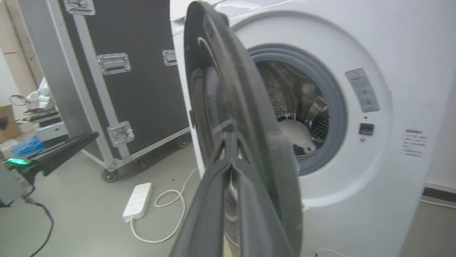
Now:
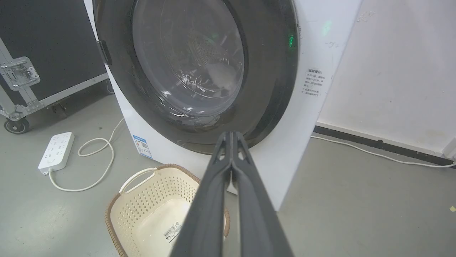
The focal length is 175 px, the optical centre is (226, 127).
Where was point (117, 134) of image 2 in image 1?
[187, 187]
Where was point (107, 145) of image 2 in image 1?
[179, 197]
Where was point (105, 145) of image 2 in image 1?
[178, 197]
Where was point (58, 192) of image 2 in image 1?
[137, 241]
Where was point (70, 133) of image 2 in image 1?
[149, 184]
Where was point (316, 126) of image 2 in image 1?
hidden
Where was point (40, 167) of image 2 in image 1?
[124, 214]
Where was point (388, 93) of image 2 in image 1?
out of view
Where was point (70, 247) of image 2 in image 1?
out of view
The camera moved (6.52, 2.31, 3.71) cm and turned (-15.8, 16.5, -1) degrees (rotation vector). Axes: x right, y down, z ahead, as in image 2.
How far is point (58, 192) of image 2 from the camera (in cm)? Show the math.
Same point in image 1: (137, 241)
Lens distortion: too large to triangulate
Depth ≈ 64.0 cm
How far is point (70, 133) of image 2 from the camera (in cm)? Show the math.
Same point in image 1: (149, 184)
Lens distortion: too large to triangulate
Depth ≈ 87.7 cm
